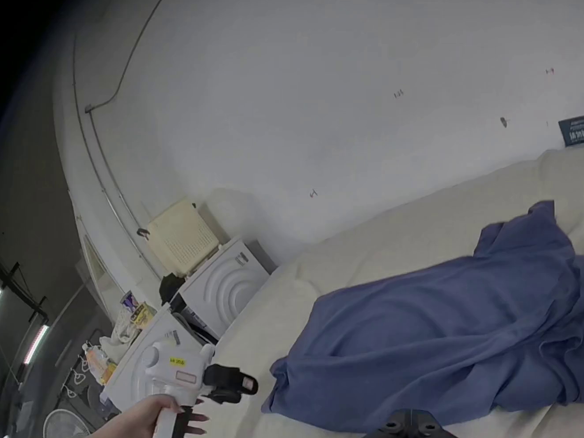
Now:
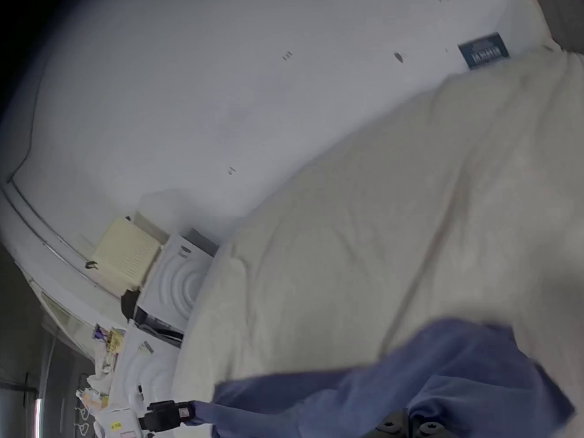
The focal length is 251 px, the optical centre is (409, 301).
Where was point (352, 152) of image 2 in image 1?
[454, 205]
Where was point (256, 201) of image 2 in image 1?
[329, 232]
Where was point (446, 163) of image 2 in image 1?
[581, 233]
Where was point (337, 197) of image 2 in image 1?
[447, 244]
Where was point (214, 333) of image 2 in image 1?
[262, 352]
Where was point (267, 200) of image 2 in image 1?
[344, 233]
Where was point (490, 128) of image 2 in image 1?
out of view
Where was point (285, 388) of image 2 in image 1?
out of view
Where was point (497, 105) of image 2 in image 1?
out of view
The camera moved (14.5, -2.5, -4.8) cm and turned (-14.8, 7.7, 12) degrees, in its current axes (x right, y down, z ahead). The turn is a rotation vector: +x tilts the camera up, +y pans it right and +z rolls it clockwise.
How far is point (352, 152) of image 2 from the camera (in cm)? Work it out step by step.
Same point in image 1: (454, 205)
Lens distortion: too large to triangulate
Depth ≈ 69.9 cm
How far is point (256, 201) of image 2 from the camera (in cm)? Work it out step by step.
Same point in image 1: (329, 232)
Lens distortion: too large to triangulate
Depth ≈ 119.2 cm
